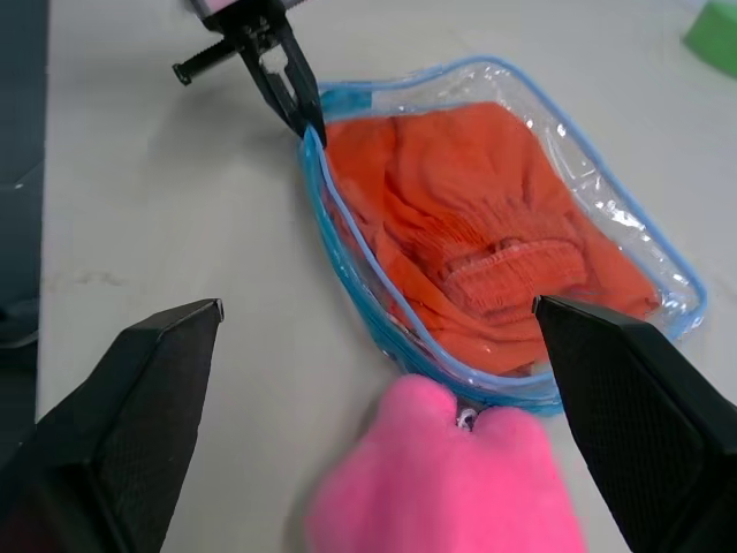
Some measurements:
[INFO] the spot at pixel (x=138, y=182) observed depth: 28.9 cm
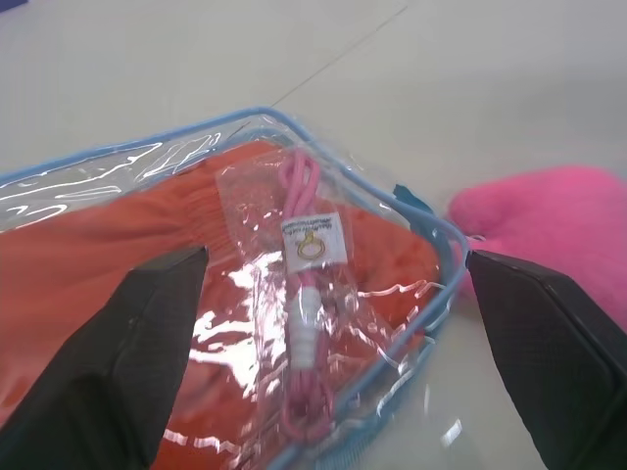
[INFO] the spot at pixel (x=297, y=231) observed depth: 17.0 cm
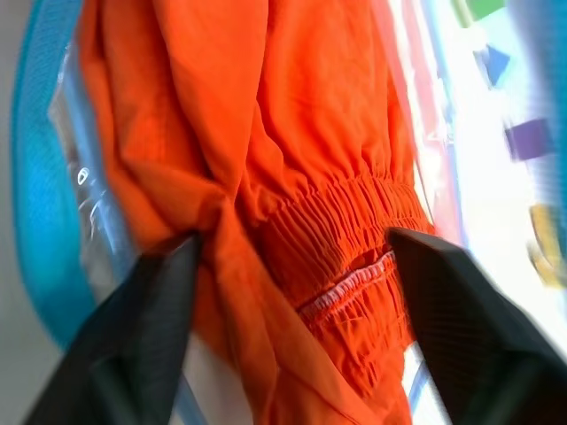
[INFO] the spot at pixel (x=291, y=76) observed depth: 11.2 cm
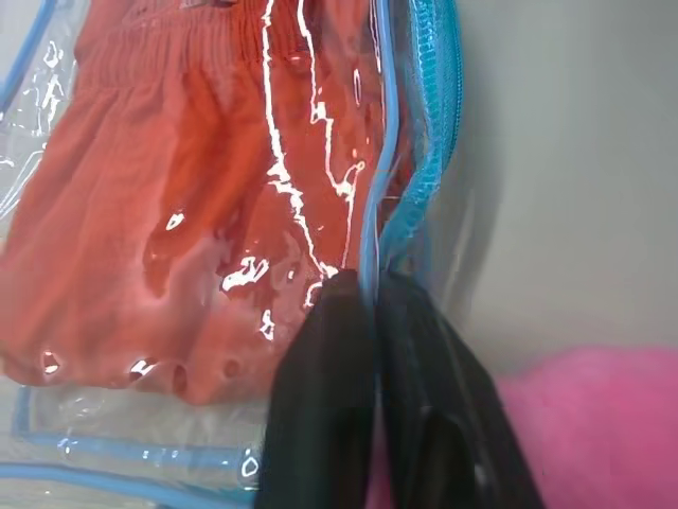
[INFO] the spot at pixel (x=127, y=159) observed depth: 15.1 cm
